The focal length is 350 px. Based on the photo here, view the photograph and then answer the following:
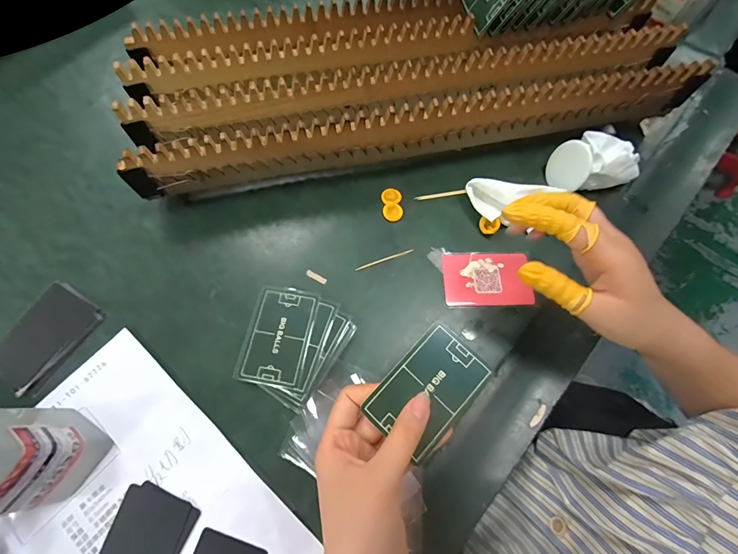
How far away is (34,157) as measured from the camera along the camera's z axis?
1.329 ft

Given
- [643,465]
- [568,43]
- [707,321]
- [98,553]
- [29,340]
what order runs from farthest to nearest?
1. [707,321]
2. [568,43]
3. [29,340]
4. [98,553]
5. [643,465]

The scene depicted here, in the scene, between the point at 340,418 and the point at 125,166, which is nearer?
the point at 340,418

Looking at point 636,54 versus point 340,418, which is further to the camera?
point 636,54

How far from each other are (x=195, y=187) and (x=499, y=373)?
0.347 meters

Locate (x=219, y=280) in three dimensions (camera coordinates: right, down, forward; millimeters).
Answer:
(-146, 3, 344)

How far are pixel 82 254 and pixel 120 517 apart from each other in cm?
24.7

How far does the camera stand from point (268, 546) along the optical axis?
266mm

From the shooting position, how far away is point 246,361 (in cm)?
30.8

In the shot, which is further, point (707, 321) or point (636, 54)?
point (707, 321)

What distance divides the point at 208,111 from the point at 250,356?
0.789 ft

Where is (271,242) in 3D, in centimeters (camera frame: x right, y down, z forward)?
(-10.1, -3.6, 36.2)

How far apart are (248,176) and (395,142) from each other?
0.153m

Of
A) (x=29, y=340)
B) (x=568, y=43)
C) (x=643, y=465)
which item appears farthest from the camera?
(x=568, y=43)

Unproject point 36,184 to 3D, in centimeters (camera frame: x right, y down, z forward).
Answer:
(-37.1, -10.3, 39.1)

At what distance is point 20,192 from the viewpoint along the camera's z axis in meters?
0.387

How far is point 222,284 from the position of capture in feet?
1.126

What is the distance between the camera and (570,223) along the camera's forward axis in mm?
241

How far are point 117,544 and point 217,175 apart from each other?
1.037 feet

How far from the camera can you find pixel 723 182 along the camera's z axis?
1.223 metres

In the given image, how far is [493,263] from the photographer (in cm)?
35.2

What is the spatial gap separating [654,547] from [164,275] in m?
0.431

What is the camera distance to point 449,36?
38.1cm
